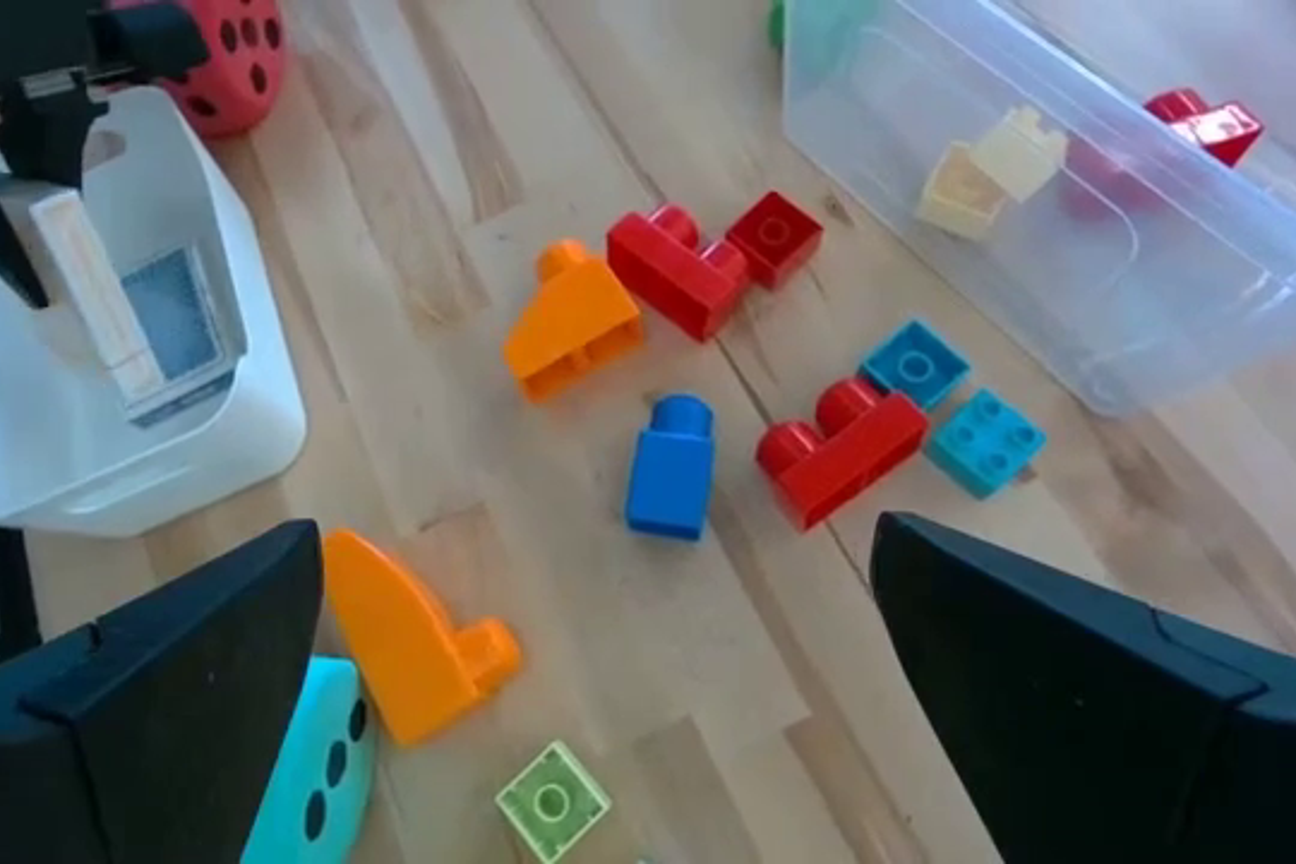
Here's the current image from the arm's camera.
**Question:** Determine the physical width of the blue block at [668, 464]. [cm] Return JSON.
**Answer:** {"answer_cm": 3.2}

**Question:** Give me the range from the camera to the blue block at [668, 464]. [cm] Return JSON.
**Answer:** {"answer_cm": 32.5}

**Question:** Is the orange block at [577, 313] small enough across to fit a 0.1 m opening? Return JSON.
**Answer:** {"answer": true}

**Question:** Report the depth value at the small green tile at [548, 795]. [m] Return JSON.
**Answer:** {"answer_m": 0.305}

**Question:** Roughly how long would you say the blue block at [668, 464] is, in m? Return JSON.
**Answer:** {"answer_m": 0.062}

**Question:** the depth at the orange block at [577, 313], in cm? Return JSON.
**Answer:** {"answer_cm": 35.5}

